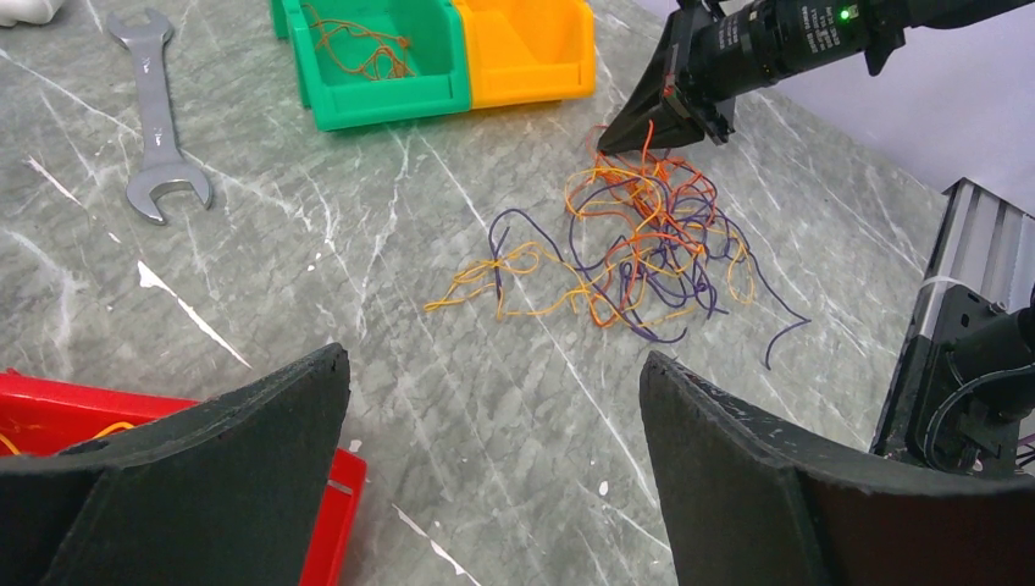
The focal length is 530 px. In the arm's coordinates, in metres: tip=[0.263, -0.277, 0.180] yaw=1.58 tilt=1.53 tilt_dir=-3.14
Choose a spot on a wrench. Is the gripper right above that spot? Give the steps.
Wrench: at (166, 173)
Going straight down, the gripper lands at: (440, 510)
Gap right in the image ≈ -0.201 m
Gap up in the image ≈ 0.194 m
Image right, in the arm's axes = (cos(yaw), sin(yaw)) = (cos(1.58), sin(1.58)) = (-0.009, 1.000)
Image up, in the arm's axes = (-sin(yaw), cos(yaw)) = (-1.000, -0.009)
Move = gap right * image right + gap up * image up = -0.201 * (-0.009, 1.000) + 0.194 * (-1.000, -0.009) = (-0.192, -0.203) m
New position = tip + move = (0.263, -0.277) + (-0.192, -0.203) = (0.071, -0.480) m
Distance to move = sqrt((-0.192)^2 + (-0.203)^2) = 0.279 m
Lined up (within 0.02 m)? 0.279 >= 0.02, so no
